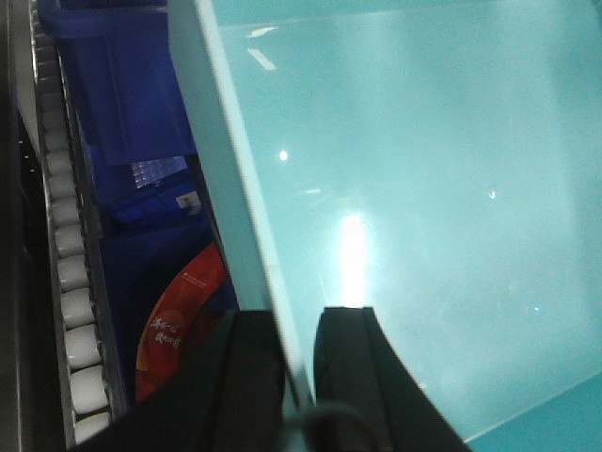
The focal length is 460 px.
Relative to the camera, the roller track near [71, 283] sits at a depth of 44.0 cm.
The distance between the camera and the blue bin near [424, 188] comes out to 24.7 cm.
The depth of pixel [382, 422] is 7.3 cm.
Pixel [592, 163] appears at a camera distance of 29.0 cm.
